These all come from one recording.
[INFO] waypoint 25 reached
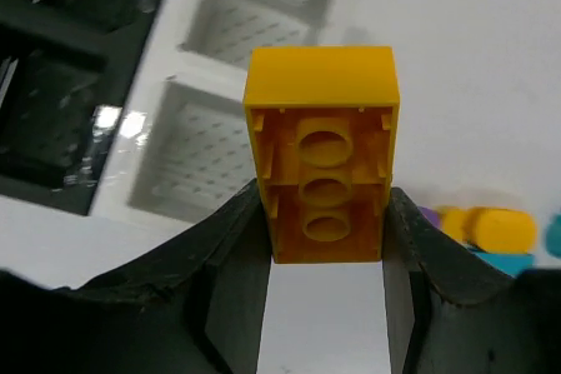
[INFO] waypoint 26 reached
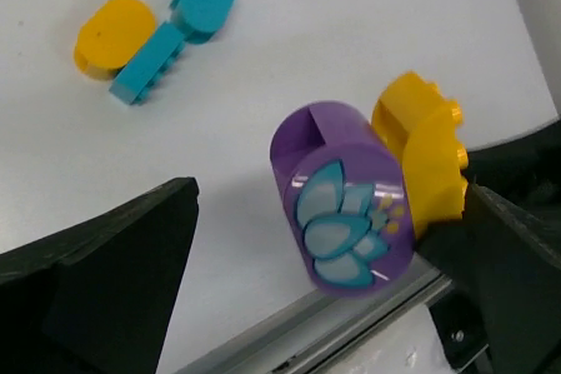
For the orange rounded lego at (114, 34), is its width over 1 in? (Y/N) Y
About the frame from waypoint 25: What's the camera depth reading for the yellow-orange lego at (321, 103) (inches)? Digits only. 3.9
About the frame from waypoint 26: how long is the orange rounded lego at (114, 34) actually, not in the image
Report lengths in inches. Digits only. 2.7
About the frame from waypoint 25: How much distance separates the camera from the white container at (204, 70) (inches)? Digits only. 11.0
